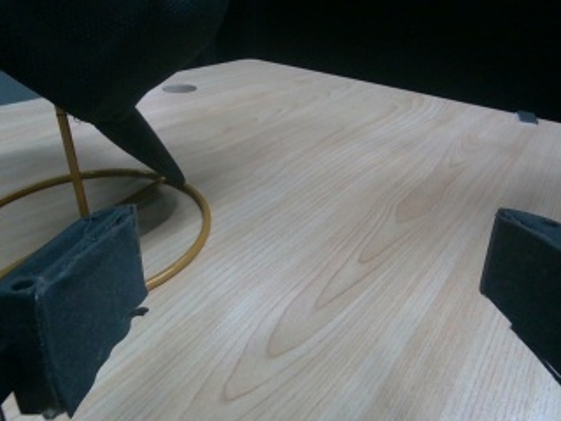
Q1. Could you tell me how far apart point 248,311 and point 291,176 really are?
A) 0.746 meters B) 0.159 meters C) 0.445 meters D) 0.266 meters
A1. B) 0.159 meters

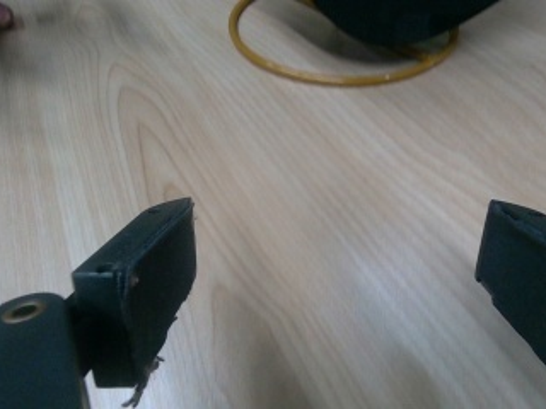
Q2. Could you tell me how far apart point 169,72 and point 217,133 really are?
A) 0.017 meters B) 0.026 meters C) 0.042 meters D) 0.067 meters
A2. D) 0.067 meters

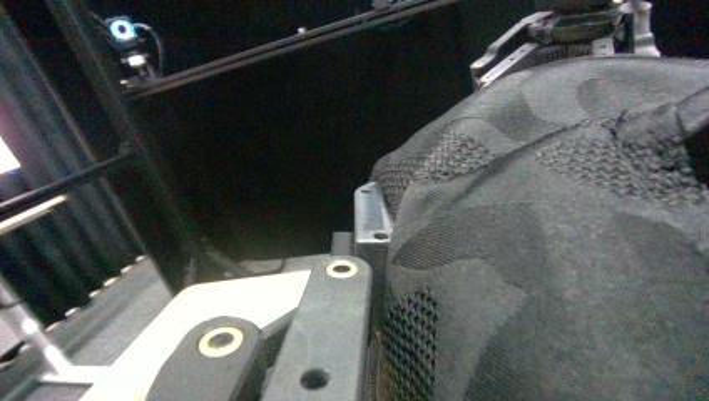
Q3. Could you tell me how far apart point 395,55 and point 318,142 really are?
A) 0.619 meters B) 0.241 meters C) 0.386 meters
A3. C) 0.386 meters

